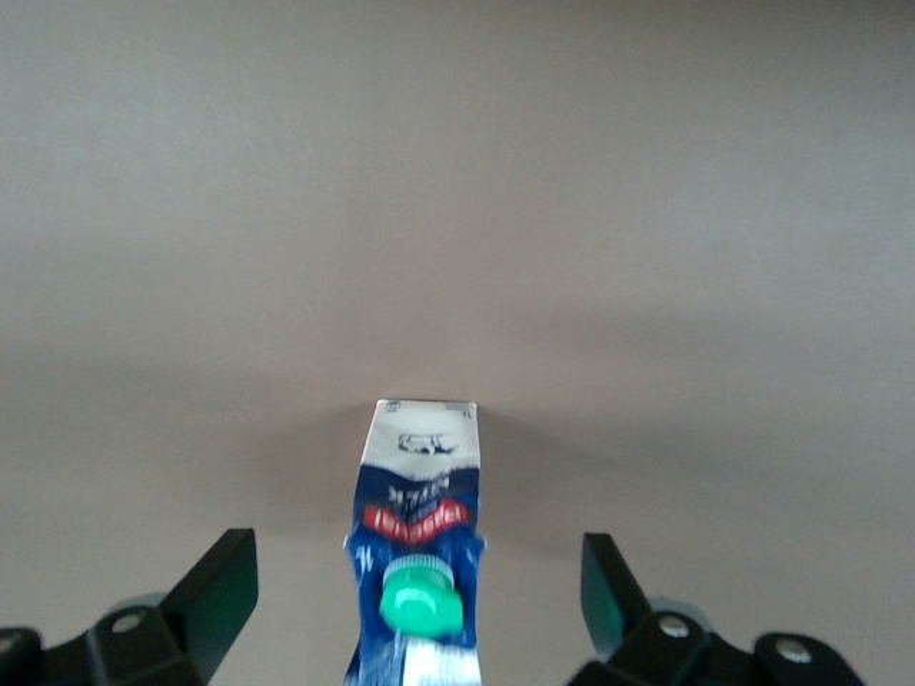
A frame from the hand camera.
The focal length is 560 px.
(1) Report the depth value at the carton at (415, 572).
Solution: 24 centimeters.
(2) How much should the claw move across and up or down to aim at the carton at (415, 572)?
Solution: Left by 1 centimeter, down by 5 centimeters.
